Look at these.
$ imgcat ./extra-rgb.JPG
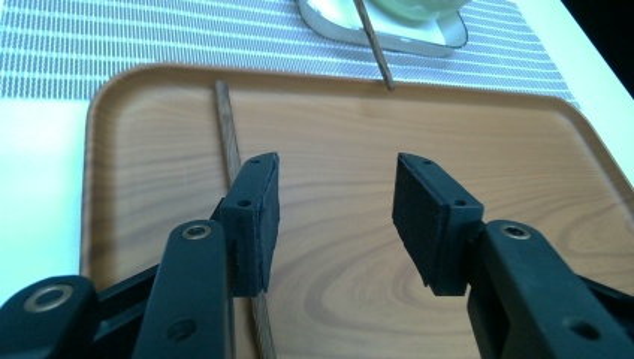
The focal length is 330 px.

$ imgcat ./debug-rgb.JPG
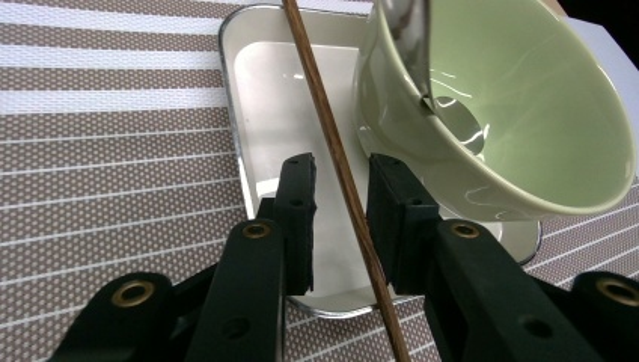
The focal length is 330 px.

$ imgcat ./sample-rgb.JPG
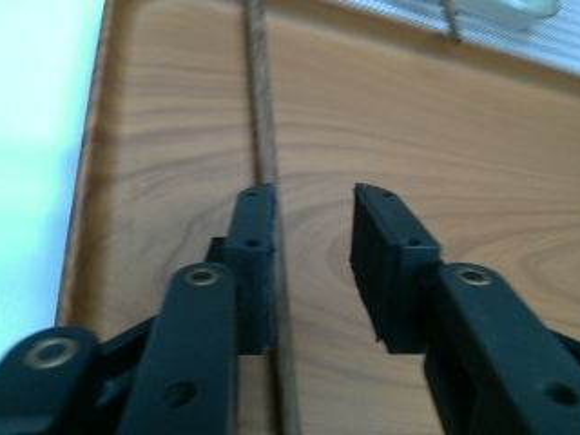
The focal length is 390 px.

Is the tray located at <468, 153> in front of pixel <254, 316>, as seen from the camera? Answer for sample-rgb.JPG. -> No.
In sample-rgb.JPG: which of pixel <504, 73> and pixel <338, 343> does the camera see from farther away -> Pixel <504, 73>.
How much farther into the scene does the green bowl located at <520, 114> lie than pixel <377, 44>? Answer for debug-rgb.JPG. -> 2.6 inches.
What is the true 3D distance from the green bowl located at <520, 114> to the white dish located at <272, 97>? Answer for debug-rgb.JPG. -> 5.2 inches.
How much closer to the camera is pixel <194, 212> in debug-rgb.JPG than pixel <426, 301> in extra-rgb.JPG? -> 1.2 inches.
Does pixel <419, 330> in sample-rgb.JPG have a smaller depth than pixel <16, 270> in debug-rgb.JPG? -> Yes.
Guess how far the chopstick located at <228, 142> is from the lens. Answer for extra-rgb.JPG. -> 6.0 inches.
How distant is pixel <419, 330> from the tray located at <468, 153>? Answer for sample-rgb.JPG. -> 5.4 inches.
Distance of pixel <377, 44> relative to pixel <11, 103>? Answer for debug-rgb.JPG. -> 5.4 inches.
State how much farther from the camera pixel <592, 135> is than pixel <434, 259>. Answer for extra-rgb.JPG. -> 8.3 inches.
